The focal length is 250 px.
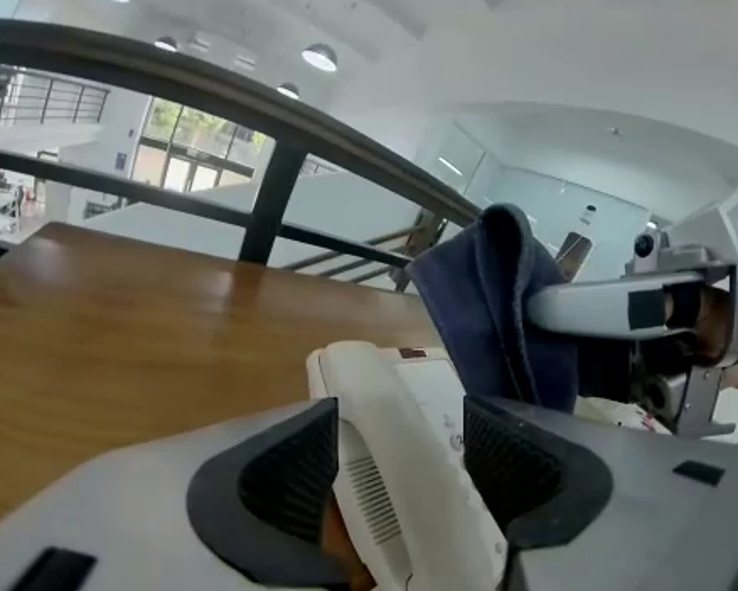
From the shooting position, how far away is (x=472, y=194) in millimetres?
4726

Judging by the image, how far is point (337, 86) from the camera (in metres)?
5.030

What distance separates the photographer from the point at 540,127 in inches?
119.39

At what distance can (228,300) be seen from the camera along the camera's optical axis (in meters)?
0.321

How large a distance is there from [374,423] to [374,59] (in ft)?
21.450

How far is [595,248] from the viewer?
309.0 centimetres

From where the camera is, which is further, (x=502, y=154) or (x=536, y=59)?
(x=502, y=154)

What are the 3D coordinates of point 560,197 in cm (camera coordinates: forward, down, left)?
(356.8, -172.8, -335.3)

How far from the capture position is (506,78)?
208.1 centimetres

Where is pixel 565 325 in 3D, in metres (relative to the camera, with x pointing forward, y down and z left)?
(0.105, 0.017, -0.097)

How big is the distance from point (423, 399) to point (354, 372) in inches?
3.32

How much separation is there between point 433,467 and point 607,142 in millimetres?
4532

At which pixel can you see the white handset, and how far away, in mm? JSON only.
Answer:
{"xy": [406, 514], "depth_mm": 110}

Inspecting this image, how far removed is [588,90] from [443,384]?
291.6 cm

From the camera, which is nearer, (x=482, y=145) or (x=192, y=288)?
(x=192, y=288)

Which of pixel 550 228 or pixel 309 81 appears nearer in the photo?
pixel 550 228

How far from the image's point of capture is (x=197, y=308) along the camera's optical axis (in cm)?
28.2

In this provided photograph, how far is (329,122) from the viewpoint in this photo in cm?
41.3
